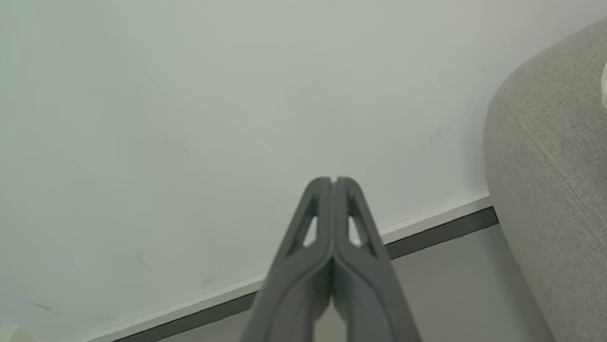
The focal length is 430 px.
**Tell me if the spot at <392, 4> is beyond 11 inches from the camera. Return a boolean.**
True

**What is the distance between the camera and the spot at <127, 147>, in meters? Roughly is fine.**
0.68 meters.

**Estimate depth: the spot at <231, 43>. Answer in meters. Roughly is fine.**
0.58 meters.

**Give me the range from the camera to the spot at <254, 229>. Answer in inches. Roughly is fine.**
30 inches.

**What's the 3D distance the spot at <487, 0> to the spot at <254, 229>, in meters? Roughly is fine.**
0.51 meters.

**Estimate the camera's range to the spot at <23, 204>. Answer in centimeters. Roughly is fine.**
76 centimeters.

